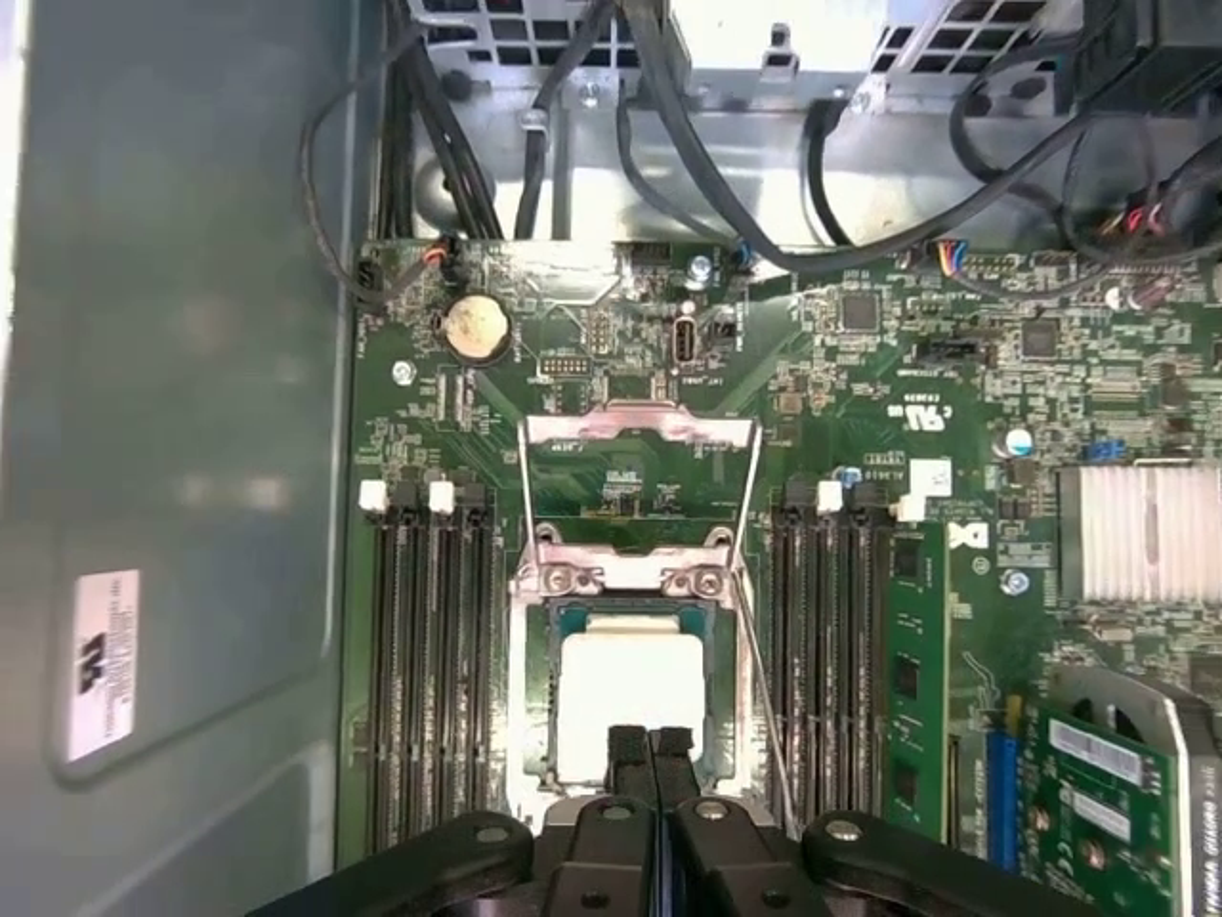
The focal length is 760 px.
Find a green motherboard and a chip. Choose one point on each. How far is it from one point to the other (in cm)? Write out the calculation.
Green motherboard: at (825, 463), depth ≈ 24.0 cm
Chip: at (860, 306), depth ≈ 24.3 cm
Offset across the image ≈ 5.2 cm
Depth offset = 24.3 − 24.0 = 0.3 cm
Distance = √(offset across the image² + depth offset²) = √(5.2² + 0.3²) = 5.2 cm
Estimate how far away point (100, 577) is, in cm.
12.7
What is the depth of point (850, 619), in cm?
23.3
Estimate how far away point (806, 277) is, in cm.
24.4
